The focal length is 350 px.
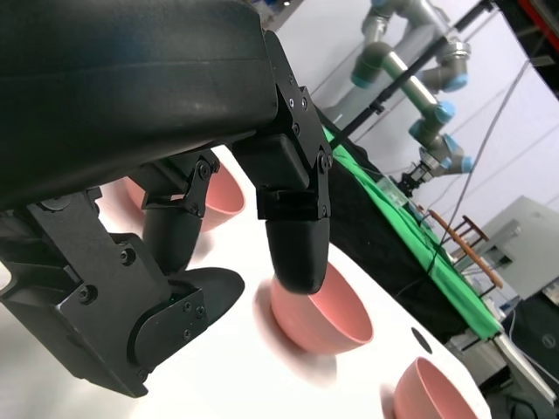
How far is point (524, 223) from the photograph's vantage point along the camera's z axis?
154.6 cm

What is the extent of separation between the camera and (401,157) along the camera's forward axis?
1942 millimetres

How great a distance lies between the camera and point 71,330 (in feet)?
0.240

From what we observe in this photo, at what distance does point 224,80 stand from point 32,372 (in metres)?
0.163

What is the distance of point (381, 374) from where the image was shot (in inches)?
17.21

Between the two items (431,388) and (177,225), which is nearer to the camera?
(177,225)

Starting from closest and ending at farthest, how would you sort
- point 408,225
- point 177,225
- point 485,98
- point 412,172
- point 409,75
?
point 177,225, point 409,75, point 408,225, point 412,172, point 485,98

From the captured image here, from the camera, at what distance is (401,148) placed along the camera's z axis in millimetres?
1934

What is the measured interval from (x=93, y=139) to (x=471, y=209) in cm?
229.7

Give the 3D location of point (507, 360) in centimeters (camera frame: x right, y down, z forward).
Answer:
(82.6, 55.7, 126.5)

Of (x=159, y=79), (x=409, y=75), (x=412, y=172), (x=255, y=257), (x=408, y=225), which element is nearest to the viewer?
(x=159, y=79)

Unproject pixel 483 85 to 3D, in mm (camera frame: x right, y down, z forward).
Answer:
(1062, -660, 1829)

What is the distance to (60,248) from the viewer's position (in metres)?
0.069

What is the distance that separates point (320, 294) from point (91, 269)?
33.9cm

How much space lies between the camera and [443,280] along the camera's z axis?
1.047 meters

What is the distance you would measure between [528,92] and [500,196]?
22.83 inches

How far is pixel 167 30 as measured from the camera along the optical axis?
6.4 cm

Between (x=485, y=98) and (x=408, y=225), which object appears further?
(x=485, y=98)

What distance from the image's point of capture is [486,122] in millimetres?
1887

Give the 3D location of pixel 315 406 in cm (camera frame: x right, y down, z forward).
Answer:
(2.7, 16.7, 29.1)

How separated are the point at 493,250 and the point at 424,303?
0.746 metres

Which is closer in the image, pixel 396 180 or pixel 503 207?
pixel 396 180

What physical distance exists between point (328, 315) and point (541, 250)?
1.424 meters
